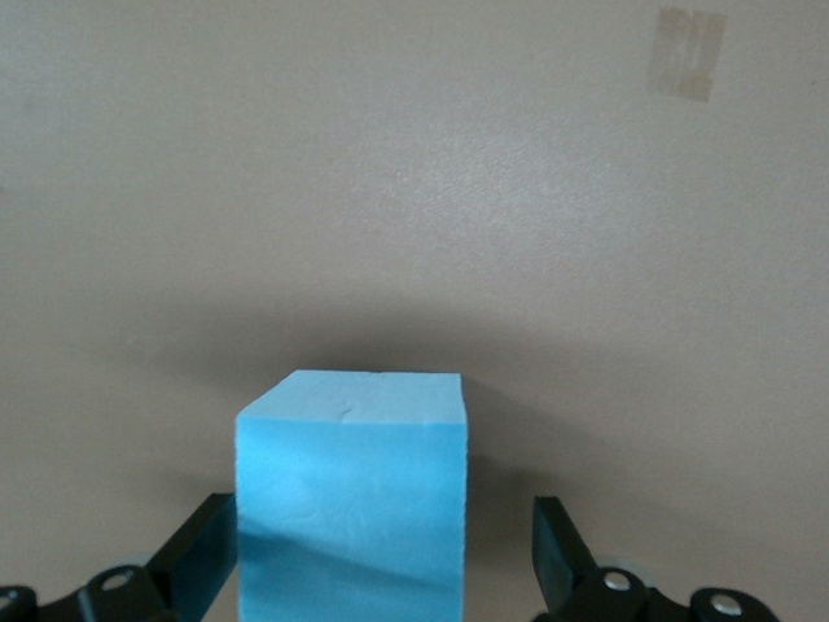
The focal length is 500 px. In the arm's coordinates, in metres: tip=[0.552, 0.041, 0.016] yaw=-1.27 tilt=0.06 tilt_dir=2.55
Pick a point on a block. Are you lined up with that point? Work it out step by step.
Block: pixel (350, 506)
Spot straight below the gripper: (387, 506)
Offset right in the image ≈ -0.005 m
Offset up in the image ≈ 0.019 m
Image right, in the arm's axes = (cos(yaw), sin(yaw)) = (cos(-1.27), sin(-1.27)) = (0.296, -0.955)
Image up, in the arm's axes = (-sin(yaw), cos(yaw)) = (0.955, 0.296)
Move = offset right * image right + offset up * image up = -0.005 * (0.296, -0.955) + 0.019 * (0.955, 0.296) = (0.017, 0.010) m
New position = tip + move = (0.552, 0.041) + (0.017, 0.010) = (0.569, 0.051) m
Length of the move = sqrt(0.017^2 + 0.010^2) = 0.01972 m
Lined up (within 0.02 m)? 0.01972 < 0.02, so yes
